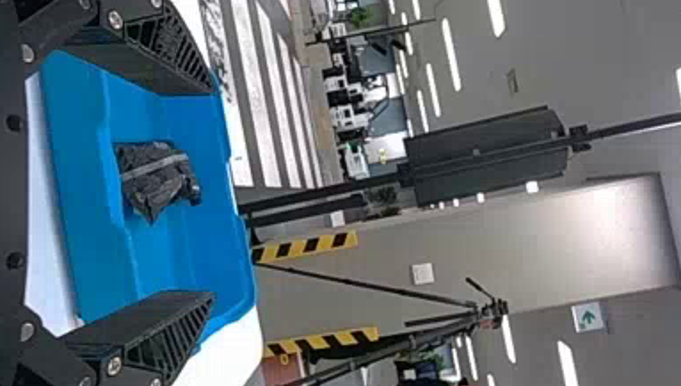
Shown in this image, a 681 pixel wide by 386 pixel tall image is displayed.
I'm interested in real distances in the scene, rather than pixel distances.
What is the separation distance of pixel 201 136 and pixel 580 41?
334.7 centimetres

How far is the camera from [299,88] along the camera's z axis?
624.4cm

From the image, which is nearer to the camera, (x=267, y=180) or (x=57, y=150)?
(x=57, y=150)

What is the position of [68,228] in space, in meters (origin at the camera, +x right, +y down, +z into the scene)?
(-0.220, 0.029, 0.315)

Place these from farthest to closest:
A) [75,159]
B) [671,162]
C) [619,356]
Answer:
[619,356] → [671,162] → [75,159]

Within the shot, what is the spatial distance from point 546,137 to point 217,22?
2.447 metres

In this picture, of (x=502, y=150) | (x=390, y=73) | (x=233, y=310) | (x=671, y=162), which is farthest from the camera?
(x=390, y=73)

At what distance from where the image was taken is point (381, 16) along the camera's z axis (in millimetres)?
8526

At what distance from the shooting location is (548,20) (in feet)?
11.012

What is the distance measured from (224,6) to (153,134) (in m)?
3.065

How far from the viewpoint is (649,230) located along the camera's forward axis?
230.7 centimetres

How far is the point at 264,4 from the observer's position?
4691 mm

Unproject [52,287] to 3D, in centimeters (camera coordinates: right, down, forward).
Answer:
(-22.7, 7.4, 30.8)

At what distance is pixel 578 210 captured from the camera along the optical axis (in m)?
2.359

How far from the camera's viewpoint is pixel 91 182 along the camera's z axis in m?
0.304

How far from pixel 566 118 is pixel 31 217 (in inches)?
151.34

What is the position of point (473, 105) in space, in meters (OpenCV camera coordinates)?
(2.160, -1.414, 6.182)

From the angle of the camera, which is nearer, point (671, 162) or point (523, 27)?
point (671, 162)

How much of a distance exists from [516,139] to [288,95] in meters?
3.989

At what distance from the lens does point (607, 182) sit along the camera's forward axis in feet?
7.790

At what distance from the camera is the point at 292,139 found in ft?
16.219

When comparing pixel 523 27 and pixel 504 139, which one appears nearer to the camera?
pixel 504 139

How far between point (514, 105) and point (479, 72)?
133.0 centimetres
